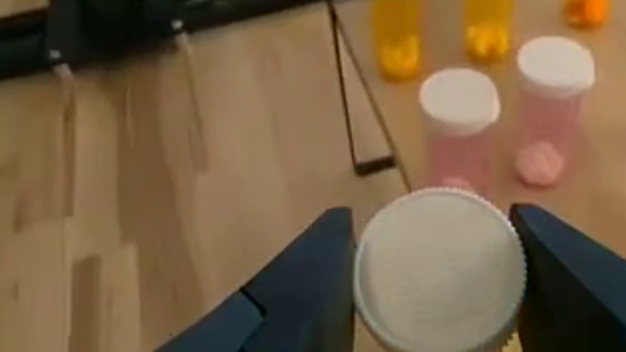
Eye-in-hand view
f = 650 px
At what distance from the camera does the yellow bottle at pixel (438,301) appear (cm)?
9.1 centimeters
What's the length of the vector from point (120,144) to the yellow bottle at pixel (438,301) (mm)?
469 millimeters
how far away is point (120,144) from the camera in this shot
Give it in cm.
52.6 centimeters
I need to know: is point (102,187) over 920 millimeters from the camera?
no
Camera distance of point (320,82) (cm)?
53.7 centimeters
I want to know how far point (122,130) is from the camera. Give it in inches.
21.1 inches
